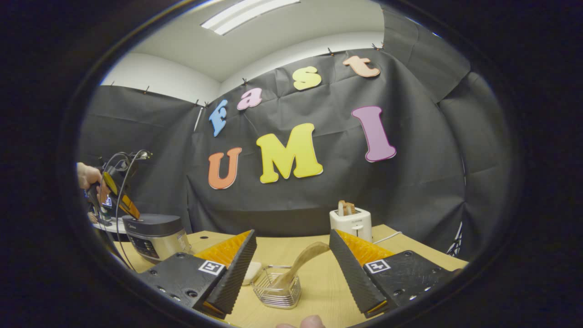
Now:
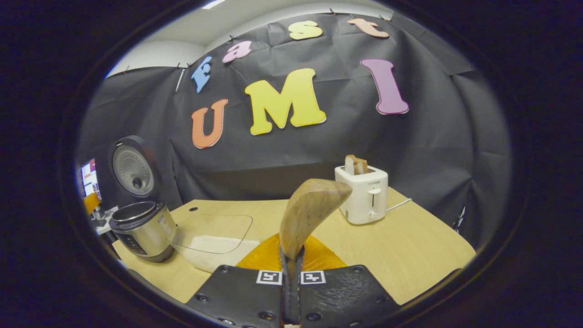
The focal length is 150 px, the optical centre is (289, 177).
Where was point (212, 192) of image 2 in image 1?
[222, 226]
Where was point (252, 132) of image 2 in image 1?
[261, 180]
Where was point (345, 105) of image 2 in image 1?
[338, 157]
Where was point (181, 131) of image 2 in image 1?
[198, 169]
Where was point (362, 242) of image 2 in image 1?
hidden
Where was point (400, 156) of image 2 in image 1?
[391, 196]
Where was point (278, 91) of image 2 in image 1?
[284, 145]
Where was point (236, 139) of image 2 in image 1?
[247, 184]
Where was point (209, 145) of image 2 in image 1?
[223, 187]
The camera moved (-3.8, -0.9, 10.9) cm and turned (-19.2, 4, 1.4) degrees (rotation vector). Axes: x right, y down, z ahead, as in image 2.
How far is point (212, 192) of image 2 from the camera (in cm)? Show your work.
Match in image 1: (222, 226)
Lens distortion: too large to triangulate
Estimated depth ≈ 83.6 cm
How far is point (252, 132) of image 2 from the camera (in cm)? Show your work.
Match in image 1: (261, 180)
Lens distortion: too large to triangulate
Estimated depth ≈ 66.5 cm
